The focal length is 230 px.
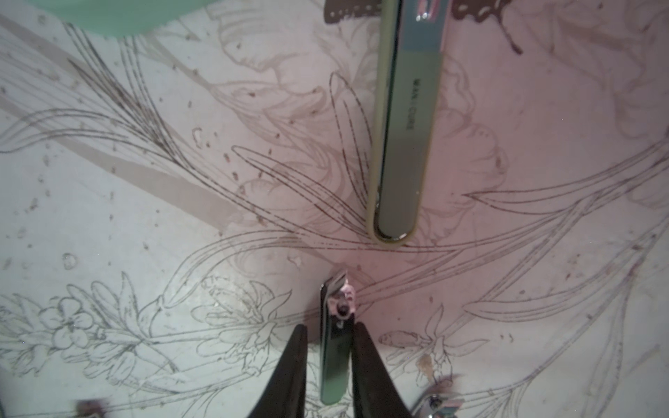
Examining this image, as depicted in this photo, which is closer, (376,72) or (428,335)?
(376,72)

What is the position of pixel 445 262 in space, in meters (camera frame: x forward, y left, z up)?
(0.094, -0.046, -0.022)

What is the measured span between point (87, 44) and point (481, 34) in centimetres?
13.0

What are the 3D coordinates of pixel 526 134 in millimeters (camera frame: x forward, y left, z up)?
(85, -71, 24)

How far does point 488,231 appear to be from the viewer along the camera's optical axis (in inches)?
3.62

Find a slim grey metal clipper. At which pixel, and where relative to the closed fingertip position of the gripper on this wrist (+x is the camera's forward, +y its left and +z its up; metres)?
(335, 361), offset (-0.004, -0.002, -0.006)

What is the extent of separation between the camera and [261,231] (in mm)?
90

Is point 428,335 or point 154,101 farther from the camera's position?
point 428,335

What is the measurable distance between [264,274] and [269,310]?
0.015 m

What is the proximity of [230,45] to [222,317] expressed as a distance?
0.095m

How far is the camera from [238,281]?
0.308 ft

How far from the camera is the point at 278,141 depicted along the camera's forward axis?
0.084 metres

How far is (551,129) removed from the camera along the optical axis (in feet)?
0.278

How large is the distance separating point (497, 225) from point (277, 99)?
94mm

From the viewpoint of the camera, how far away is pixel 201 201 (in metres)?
0.087

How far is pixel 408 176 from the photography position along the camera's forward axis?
0.256 feet

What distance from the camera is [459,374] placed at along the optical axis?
4.14 inches
